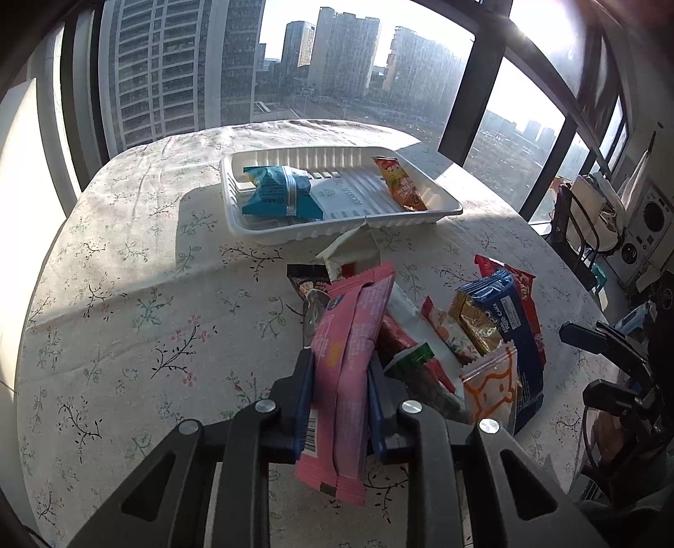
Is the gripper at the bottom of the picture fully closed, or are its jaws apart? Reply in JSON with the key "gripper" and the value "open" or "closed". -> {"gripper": "open"}
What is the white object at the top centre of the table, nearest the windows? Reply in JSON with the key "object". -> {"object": "white plastic tray"}
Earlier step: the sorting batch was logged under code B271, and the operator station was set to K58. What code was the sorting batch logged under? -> Code B271
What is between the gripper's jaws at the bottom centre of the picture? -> A long pink snack packet is between the gripper's jaws.
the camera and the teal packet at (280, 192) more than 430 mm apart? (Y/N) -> N
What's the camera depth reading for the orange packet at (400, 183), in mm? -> From the lens, the orange packet at (400, 183) is about 321 mm away.
